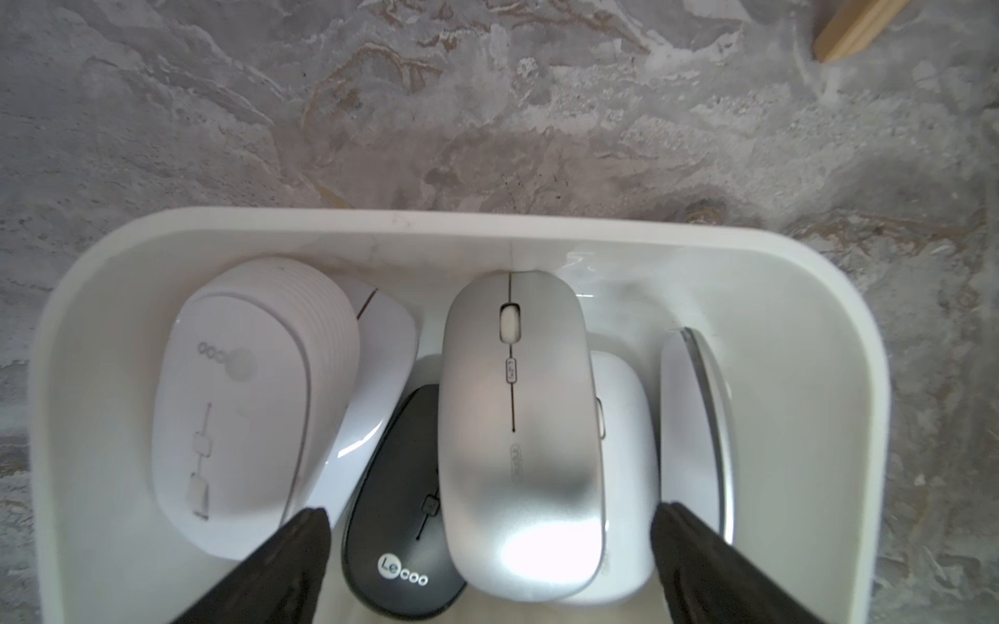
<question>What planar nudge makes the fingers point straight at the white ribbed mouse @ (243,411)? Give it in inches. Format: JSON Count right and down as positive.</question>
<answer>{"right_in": -2.8, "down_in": -0.8}</answer>
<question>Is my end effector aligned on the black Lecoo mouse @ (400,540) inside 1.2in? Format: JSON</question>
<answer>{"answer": false}</answer>
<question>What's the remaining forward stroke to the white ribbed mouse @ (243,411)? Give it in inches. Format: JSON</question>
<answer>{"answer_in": 0.7}</answer>
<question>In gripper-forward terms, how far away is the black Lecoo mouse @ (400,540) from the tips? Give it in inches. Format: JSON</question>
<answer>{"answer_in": 0.9}</answer>
